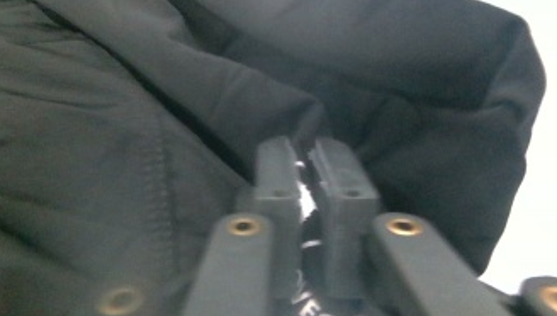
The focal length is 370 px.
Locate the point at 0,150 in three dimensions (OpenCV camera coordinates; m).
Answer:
(-0.099, -0.003, 0.127)

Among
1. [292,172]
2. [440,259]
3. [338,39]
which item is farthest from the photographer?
[338,39]

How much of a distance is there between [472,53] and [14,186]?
0.15 m

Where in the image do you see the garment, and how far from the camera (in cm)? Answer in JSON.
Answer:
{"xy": [78, 112], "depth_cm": 13.0}

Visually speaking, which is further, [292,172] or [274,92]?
[274,92]

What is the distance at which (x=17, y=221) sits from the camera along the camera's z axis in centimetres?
12.6

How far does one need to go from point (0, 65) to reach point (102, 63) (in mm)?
42

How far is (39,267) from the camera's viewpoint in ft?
0.40

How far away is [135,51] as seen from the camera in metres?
0.13

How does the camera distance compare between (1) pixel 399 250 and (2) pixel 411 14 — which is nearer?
(1) pixel 399 250

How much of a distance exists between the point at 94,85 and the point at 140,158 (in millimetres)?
37

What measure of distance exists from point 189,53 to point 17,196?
0.256 ft

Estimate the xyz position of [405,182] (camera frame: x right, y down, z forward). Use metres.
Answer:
(0.035, 0.007, 0.105)

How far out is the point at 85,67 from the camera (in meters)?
0.14

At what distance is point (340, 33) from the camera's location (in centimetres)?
11.8

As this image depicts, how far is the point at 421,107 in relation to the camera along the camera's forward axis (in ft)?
0.37

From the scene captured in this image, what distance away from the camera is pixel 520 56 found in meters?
0.10

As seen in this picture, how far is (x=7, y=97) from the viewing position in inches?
5.34
